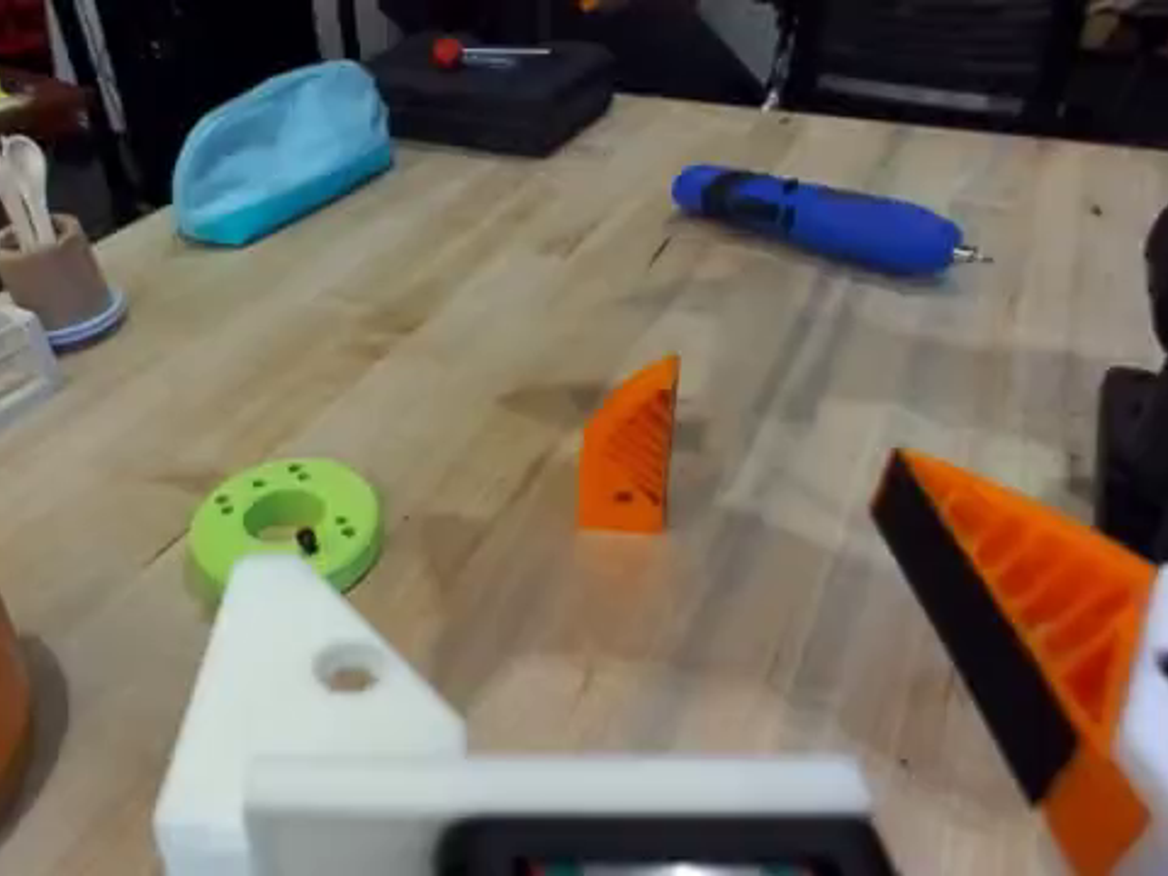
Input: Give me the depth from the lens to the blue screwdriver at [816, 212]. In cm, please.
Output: 60.2 centimeters.
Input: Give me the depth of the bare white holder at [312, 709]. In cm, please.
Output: 10.2 centimeters.
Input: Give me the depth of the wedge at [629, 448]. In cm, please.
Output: 39.0 centimeters.
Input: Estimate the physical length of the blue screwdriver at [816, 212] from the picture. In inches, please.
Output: 8.2 inches.
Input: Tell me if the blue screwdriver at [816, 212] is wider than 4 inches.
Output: No.
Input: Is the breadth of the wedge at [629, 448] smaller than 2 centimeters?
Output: No.
